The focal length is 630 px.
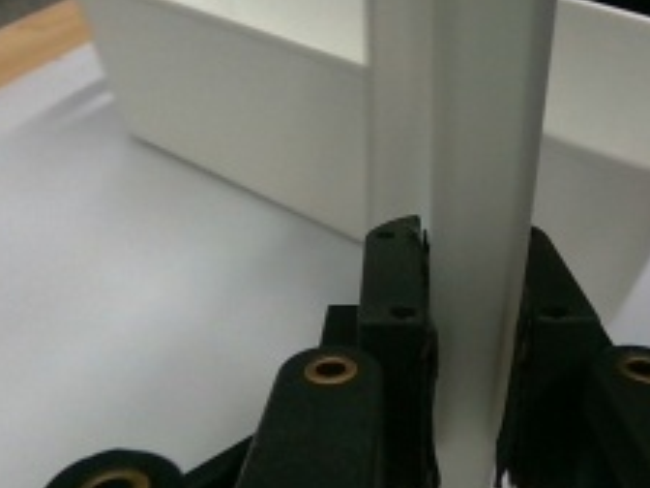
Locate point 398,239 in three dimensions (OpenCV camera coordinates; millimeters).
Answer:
(13, -1, 106)

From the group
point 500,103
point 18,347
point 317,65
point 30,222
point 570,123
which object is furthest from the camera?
point 30,222

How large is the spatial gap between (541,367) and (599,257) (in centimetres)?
14.6

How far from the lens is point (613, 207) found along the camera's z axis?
188mm

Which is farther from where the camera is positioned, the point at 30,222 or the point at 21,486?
the point at 30,222

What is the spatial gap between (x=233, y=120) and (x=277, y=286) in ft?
0.241

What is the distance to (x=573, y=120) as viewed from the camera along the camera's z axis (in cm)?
27.9

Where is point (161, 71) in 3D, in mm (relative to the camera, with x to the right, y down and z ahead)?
(-70, -75, 282)

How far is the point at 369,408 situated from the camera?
0.217ft

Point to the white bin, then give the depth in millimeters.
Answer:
[256,106], 260 millimeters

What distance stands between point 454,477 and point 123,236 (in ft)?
0.773

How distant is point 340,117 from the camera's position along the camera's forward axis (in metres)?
0.235

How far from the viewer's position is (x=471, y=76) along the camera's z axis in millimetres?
60

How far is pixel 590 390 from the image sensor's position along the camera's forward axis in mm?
70

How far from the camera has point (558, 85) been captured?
27.3cm

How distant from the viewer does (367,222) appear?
26.9 centimetres

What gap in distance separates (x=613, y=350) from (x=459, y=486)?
0.030 metres
